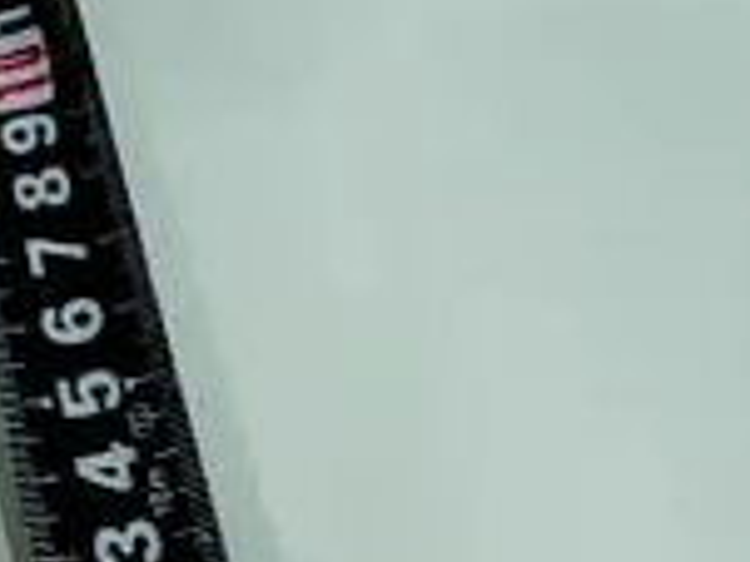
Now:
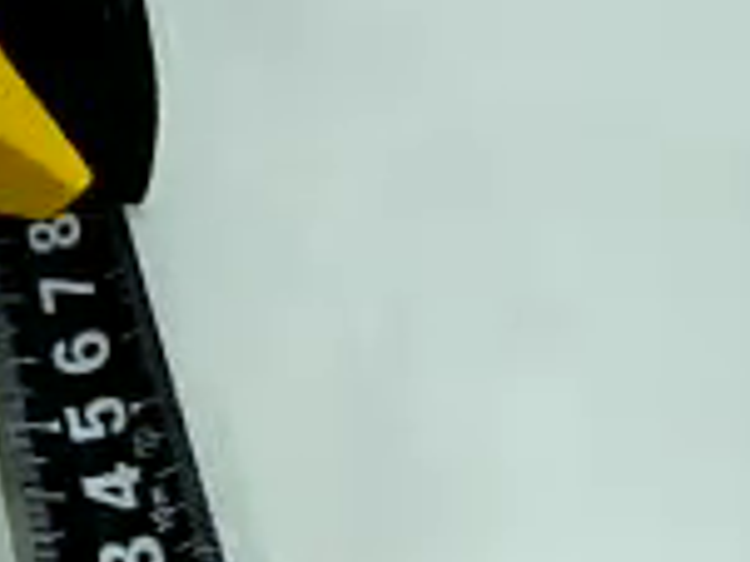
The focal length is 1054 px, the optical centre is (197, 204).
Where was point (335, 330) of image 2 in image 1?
out of view
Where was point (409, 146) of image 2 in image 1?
out of view
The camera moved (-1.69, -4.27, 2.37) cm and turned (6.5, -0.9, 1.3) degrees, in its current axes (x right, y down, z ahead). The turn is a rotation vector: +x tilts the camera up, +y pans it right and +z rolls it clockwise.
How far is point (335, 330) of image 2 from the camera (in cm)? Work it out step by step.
In image 1: out of view, so can't triangulate
Estimated depth ≈ 15.6 cm
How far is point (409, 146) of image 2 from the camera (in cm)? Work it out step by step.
In image 1: out of view, so can't triangulate
Estimated depth ≈ 17.0 cm
